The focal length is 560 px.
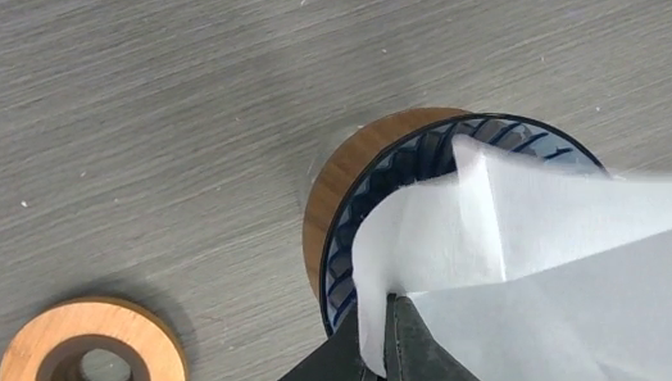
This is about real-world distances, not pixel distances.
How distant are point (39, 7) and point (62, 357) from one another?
0.19m

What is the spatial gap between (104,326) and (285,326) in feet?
0.34

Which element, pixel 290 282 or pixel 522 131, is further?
pixel 290 282

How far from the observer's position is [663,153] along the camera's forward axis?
1.203 feet

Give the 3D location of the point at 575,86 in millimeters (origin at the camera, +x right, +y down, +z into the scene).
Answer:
(157, -68, 355)

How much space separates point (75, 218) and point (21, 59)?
0.295ft

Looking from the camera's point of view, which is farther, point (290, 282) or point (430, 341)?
point (290, 282)

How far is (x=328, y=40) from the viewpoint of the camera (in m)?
0.34

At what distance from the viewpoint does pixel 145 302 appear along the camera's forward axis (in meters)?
0.34

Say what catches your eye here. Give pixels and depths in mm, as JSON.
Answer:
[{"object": "coffee filter", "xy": [616, 273], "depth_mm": 134}]

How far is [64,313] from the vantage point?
0.32 metres

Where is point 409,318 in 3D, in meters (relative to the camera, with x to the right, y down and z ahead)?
(0.016, 0.027, 0.115)

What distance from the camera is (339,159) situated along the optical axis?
19.9 centimetres

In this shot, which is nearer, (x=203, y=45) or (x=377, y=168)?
(x=377, y=168)

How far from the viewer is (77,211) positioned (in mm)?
335

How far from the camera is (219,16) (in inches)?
12.99

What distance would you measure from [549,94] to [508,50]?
4.0 centimetres

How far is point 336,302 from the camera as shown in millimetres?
154
